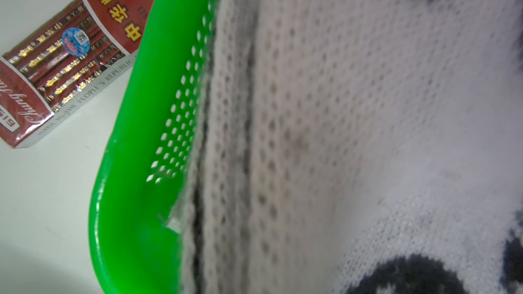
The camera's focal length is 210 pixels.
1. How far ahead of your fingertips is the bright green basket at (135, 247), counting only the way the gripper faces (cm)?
approx. 1.6 cm
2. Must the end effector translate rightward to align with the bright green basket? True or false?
false
